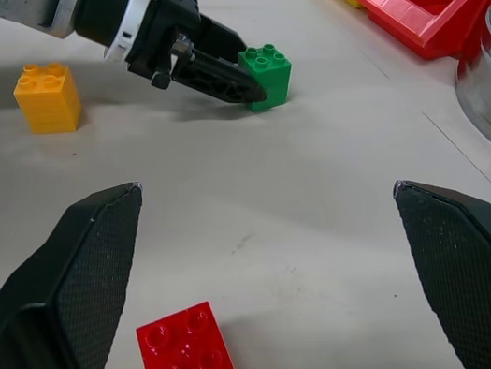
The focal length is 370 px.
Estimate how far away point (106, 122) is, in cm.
26.9
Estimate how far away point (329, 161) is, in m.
0.26
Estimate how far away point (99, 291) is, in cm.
7.1
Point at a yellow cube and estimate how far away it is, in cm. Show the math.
Pixel: (46, 93)
Opposite edges: (46, 67), (48, 132)
Span in the image = √((48 − 46)² + (132 − 67)²) = 65 px
True span ≈ 4.5 cm
Distance from the camera = focal length × true span / span in the image = 370 × 4.5 / 65 = 25.6 cm
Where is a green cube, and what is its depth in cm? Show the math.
Pixel: (264, 64)
Opposite edges: (261, 48), (274, 106)
Span in the image = √((274 − 261)² + (106 − 48)²) = 59 px
True span ≈ 4.6 cm
Distance from the camera = focal length × true span / span in the image = 370 × 4.6 / 59 = 28.8 cm
